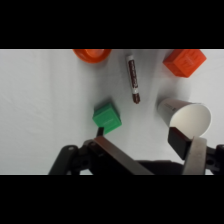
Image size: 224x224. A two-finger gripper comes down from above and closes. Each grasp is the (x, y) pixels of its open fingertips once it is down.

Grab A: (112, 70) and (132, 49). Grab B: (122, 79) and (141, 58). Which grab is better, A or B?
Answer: B

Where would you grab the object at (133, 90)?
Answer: [[126, 82], [140, 79]]

